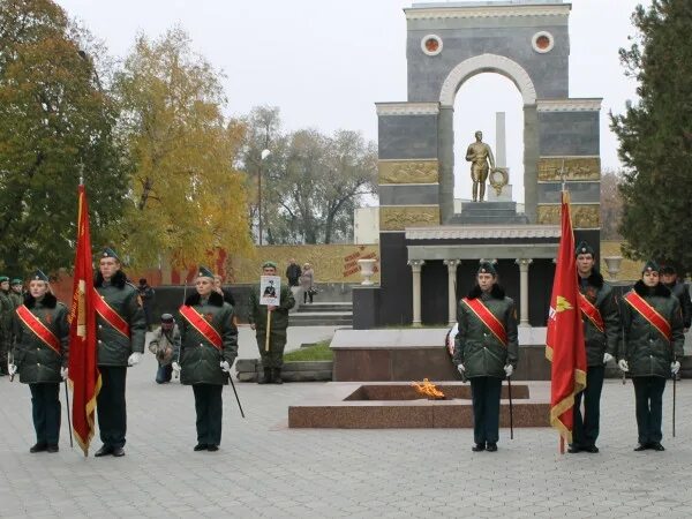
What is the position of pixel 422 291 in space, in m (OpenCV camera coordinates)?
(2.08, 0.86, 35.09)

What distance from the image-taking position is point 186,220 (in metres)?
43.9

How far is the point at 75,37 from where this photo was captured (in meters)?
37.7

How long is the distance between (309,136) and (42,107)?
146 ft

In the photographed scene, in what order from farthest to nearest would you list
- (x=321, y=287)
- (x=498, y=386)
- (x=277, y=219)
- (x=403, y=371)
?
(x=277, y=219) → (x=321, y=287) → (x=403, y=371) → (x=498, y=386)

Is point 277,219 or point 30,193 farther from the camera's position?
point 277,219

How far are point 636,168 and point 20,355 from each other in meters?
19.6

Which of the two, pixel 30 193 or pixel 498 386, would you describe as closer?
pixel 498 386

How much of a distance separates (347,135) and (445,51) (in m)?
43.1

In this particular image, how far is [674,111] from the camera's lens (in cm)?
2561

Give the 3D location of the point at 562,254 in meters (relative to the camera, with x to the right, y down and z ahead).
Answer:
(2.02, -0.05, 12.10)

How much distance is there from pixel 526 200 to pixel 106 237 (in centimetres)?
1191

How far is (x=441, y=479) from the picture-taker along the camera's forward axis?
1027 centimetres

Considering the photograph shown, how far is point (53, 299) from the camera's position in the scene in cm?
1266

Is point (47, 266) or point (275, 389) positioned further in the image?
point (47, 266)

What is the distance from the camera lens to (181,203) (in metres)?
43.8

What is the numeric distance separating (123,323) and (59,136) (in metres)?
23.3

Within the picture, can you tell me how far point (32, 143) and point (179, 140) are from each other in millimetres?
10309

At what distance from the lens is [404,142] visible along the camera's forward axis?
118 feet

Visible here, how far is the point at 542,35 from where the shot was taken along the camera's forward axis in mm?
36156

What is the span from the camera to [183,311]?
12469 mm

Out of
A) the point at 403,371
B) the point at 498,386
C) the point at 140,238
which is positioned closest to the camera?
the point at 498,386

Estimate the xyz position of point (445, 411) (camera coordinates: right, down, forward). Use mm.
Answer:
(1067, 1623, 13852)
